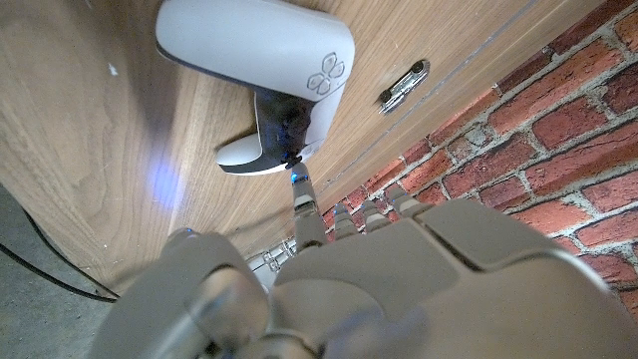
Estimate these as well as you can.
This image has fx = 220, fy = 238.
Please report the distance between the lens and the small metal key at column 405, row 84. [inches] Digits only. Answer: 10.9
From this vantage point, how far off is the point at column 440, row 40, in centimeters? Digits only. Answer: 25.0
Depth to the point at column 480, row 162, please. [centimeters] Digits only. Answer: 53.0
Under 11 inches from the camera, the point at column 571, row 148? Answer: no
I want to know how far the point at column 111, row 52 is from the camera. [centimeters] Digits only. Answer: 11.6
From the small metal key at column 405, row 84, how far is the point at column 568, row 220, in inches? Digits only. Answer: 17.0
